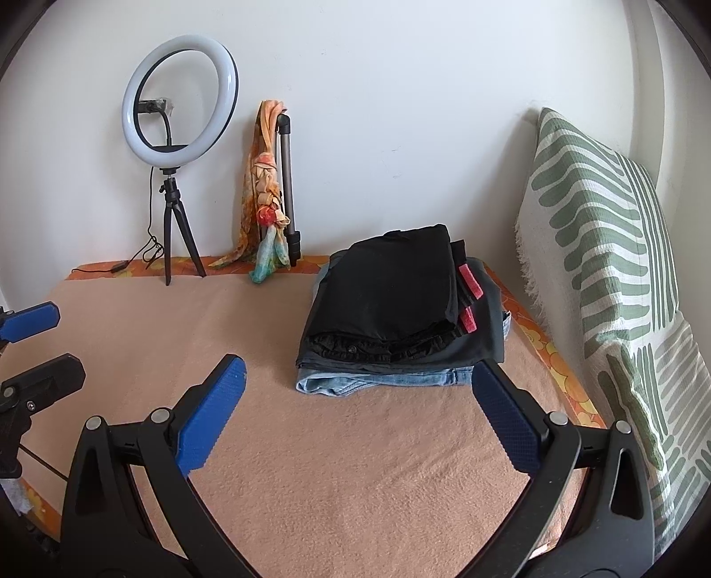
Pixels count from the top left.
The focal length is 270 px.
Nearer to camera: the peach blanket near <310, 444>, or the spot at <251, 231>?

The peach blanket near <310, 444>

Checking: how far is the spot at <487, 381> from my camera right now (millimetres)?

92 millimetres

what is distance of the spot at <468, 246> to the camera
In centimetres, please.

62.5 centimetres

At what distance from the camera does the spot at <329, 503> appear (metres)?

0.188 metres

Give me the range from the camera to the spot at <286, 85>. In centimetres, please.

40.3 centimetres

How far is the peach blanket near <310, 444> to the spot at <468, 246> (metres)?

0.558 metres

